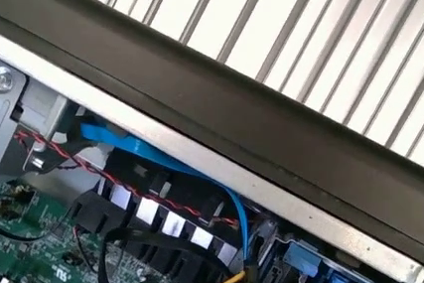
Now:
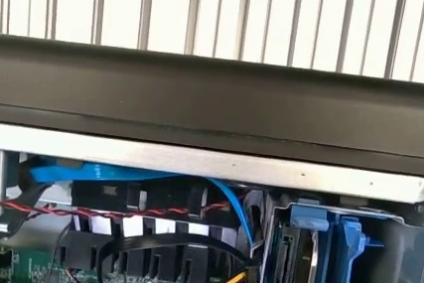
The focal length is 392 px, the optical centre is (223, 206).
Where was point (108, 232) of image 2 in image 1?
[124, 207]
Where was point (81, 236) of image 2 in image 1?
[99, 201]
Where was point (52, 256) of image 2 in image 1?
[66, 211]
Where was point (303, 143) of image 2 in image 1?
[321, 190]
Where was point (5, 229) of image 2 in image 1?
[40, 165]
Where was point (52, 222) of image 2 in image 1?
[78, 182]
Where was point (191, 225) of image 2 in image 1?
[197, 230]
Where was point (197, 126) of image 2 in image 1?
[235, 140]
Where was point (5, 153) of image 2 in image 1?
[68, 102]
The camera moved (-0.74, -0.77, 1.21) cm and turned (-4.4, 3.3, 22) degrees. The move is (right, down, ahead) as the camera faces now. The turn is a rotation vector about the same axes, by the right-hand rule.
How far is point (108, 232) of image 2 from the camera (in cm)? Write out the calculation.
Same point in image 1: (124, 207)
Lens distortion: small
Without the rotation = (124, 207) rotated by (4.4, -3.3, -22) degrees = (102, 219)
Parallax in y = 219 - 232 = -13 px
Pixels from centre = 219 - 206 = 13 px
Depth = (focal length * move down - pixels from centre * move ahead) / parallax = (392 * (-0.77) - 13 * 1.21) / (-13) = (-301.84 - 15.73) / (-13) = -317.57 / (-13) = 24.4 cm
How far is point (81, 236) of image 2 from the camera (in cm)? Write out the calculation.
Same point in image 1: (99, 201)
Lens distortion: small
Without the rotation = (99, 201) rotated by (4.4, -3.3, -22) degrees = (76, 223)
Parallax in y = 223 - 236 = -13 px
Pixels from centre = 223 - 206 = 17 px
Depth = (focal length * move down - pixels from centre * move ahead) / parallax = (392 * (-0.77) - 17 * 1.21) / (-13) = (-301.84 - 20.57) / (-13) = -322.41 / (-13) = 24.8 cm
